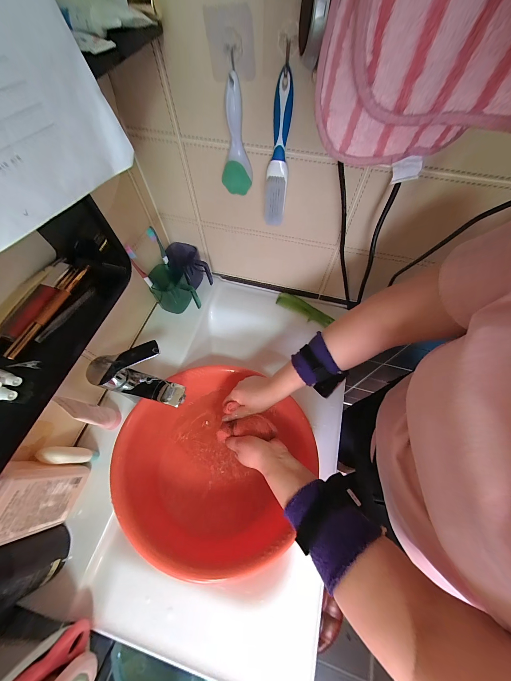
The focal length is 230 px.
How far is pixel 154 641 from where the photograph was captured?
0.355m

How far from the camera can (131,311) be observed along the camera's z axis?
0.517 m

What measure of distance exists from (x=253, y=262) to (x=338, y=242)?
0.204 meters

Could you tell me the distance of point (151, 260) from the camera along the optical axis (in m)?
0.528

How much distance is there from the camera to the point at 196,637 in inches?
14.10

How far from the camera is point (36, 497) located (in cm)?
33.5

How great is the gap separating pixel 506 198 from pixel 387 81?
320 millimetres

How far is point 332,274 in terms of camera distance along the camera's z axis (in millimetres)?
536

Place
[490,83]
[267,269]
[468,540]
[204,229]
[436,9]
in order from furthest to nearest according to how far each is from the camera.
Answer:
[267,269], [204,229], [468,540], [490,83], [436,9]

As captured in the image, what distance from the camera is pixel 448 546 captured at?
20.2 cm

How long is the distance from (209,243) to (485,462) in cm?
57.5

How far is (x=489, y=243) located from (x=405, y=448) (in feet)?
0.816

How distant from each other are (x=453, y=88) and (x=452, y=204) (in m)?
0.272

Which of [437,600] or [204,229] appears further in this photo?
[204,229]

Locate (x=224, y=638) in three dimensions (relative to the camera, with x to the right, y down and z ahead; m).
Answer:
(-0.048, 0.458, 0.360)

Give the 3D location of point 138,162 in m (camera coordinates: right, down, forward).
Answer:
(-0.213, -0.327, 0.429)

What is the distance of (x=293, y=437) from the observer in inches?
19.34

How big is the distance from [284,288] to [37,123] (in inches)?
21.03

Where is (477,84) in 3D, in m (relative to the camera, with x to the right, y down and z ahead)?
(0.143, -0.164, 0.150)

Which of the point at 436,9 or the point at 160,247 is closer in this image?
the point at 436,9

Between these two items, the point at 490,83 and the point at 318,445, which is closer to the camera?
the point at 490,83

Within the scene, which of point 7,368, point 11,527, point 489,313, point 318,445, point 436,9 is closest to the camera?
point 436,9

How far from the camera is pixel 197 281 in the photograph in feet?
1.979
